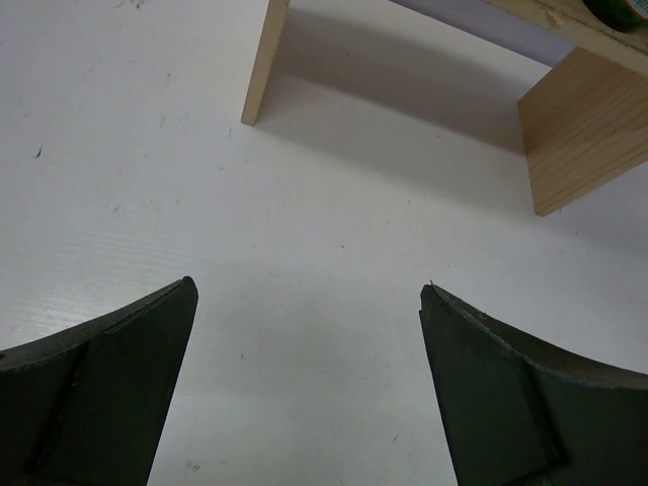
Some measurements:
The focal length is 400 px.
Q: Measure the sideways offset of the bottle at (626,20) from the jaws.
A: right: 227 millimeters
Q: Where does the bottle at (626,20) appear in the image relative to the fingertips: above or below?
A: above
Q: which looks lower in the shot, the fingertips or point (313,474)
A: point (313,474)
